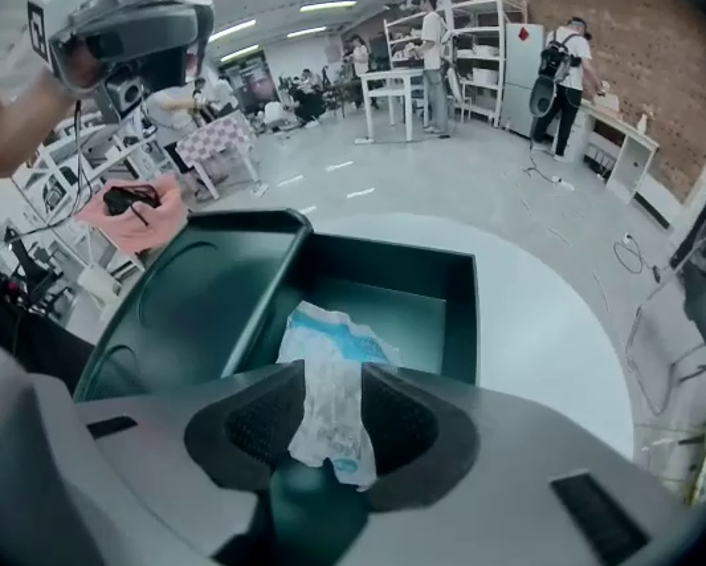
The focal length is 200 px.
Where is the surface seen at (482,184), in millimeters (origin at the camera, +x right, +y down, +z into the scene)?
(1290, -915, 1666)

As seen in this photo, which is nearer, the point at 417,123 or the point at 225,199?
the point at 225,199

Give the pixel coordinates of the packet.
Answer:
(329, 386)

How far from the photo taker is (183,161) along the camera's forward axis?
170.4 centimetres

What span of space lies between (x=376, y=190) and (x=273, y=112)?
4761 mm

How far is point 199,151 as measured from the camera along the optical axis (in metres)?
1.71

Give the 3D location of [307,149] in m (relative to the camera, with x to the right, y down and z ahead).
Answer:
(-0.710, -2.214, 2.830)

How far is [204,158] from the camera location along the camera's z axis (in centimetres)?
180.2

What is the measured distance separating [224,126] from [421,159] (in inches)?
93.70

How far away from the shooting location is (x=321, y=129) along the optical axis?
11.343ft

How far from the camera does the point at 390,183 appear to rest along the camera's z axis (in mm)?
1861

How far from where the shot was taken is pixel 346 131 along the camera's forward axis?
307.0 centimetres

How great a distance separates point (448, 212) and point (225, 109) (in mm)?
3218

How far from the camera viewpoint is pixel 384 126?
9.763ft

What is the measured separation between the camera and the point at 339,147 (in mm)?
2617

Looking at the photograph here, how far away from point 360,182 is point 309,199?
22.69 inches

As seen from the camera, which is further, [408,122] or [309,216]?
[408,122]
